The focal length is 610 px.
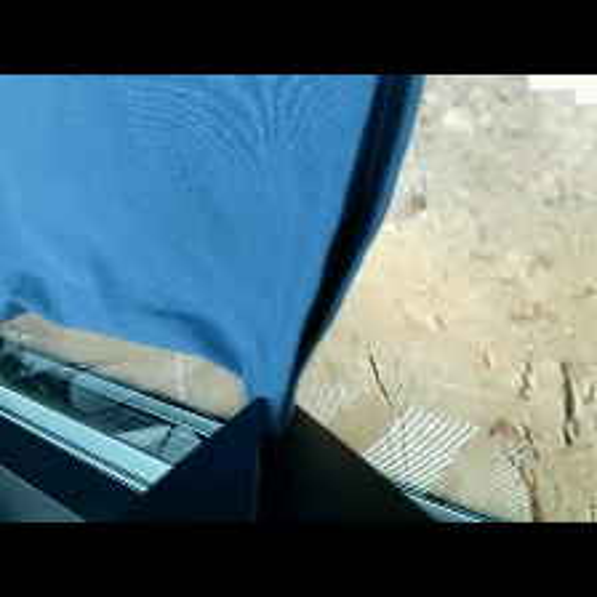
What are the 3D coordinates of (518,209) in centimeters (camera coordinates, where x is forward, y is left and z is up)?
(16.2, -6.9, 3.2)

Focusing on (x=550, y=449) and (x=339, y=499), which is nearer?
(x=339, y=499)

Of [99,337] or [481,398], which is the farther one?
[99,337]

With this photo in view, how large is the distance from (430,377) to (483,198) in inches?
2.65

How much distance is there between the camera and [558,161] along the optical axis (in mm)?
151

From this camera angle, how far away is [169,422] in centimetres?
34.7

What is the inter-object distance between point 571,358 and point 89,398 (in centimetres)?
30.4

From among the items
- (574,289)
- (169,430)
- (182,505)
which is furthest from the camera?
(169,430)

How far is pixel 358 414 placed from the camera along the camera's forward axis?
0.243m

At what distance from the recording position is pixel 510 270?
172mm

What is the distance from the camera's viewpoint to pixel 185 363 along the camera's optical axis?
1.017ft

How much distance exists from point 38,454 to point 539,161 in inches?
16.76

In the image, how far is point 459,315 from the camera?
190 mm

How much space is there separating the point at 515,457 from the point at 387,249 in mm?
82

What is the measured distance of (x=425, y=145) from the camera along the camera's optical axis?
0.169 metres

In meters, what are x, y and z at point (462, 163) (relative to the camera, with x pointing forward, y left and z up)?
(0.165, -0.055, 0.045)

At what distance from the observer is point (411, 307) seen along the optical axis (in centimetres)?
19.9

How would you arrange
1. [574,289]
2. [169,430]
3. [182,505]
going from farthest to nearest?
1. [169,430]
2. [574,289]
3. [182,505]

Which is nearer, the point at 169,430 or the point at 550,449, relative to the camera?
the point at 550,449

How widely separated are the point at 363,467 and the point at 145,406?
0.835ft

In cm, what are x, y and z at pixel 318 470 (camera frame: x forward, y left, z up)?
(11.9, -1.2, -2.7)

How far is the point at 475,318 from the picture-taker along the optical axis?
187 millimetres

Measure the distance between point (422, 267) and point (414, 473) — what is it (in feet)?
0.296
